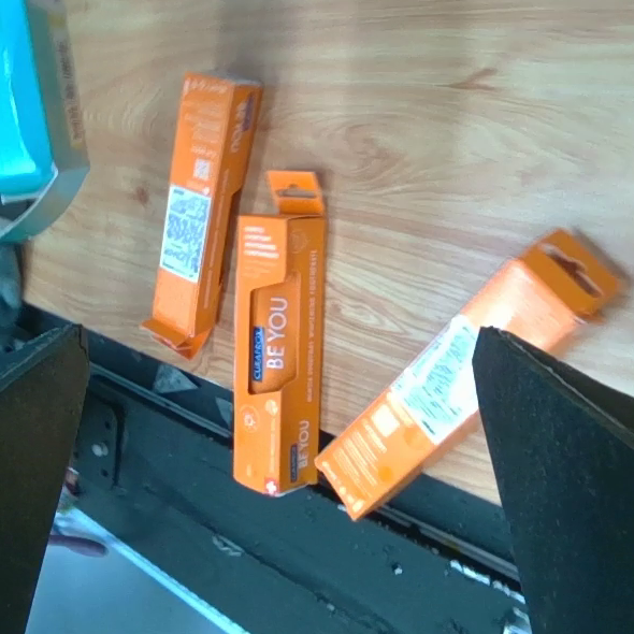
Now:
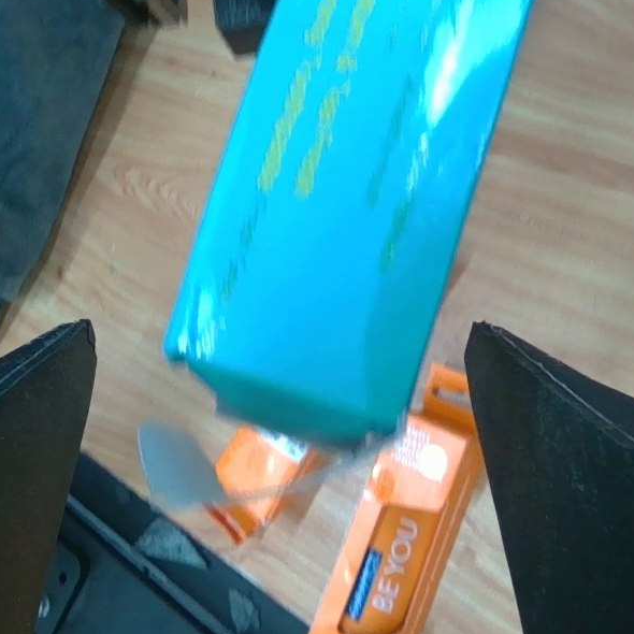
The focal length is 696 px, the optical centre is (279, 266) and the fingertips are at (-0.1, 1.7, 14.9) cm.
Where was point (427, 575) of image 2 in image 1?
[304, 334]
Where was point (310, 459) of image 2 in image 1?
[208, 277]
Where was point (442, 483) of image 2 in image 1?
[279, 257]
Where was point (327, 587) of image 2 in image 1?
[235, 364]
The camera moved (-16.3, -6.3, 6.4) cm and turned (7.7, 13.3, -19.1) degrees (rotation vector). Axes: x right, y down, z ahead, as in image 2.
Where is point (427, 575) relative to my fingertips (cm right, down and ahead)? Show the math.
Same point in image 1: (304, 334)
Lens distortion: small
With the camera's turn undone = (304, 334) rotated by (-7.7, -13.3, 19.1) degrees = (101, 409)
Shift in x = 101 - 427 = -326 px
Pixels from centre = 101 - 279 = -178 px
Depth = (focal length * move right - pixels from centre * move ahead) / shift = (696 * (-16.3) - (-178) * 6.4) / (-326) = (-11344.8 - (-1139.2)) / (-326) = -10205.6 / (-326) = 31.3 cm
Right of the camera = (x - centre x) * depth / focal length = (427 - 279) * 31.3 / 696 = 6.7 cm
Down from the camera = (y - centre y) * depth / focal length = (575 - 266) * 31.3 / 696 = 13.9 cm
From the fingertips = (right, down, depth) - fingertips = (6.7, 13.9, 31.3) - (-0.1, 1.7, 14.9) = (6.8, 12.2, 16.4) cm
Between the fingers? no
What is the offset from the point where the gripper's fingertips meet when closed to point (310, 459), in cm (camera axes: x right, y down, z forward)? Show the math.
Same point in image 1: (208, 277)
Lens distortion: small
With the camera's turn undone = (208, 277) rotated by (-7.7, -13.3, 19.1) degrees = (23, 320)
Shift in x = 23 - 310 = -287 px
Pixels from centre = 23 - 279 = -256 px
Depth = (focal length * move right - pixels from centre * move ahead) / shift = (696 * (-16.3) - (-256) * 6.4) / (-287) = (-11344.8 - (-1638.4)) / (-287) = -9706.4 / (-287) = 33.8 cm
Right of the camera = (x - centre x) * depth / focal length = (310 - 279) * 33.8 / 696 = 1.5 cm
Down from the camera = (y - centre y) * depth / focal length = (459 - 266) * 33.8 / 696 = 9.4 cm
From the fingertips = (right, down, depth) - fingertips = (1.5, 9.4, 33.8) - (-0.1, 1.7, 14.9) = (1.6, 7.7, 18.9) cm
Between the fingers? no
